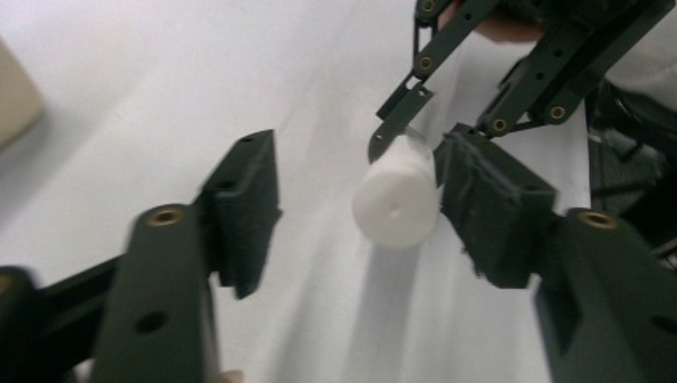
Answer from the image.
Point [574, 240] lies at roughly 7.1 centimeters from the camera.
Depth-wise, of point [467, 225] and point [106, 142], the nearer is point [467, 225].
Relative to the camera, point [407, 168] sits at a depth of 10.3 centimeters.
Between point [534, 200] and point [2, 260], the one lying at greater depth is point [2, 260].
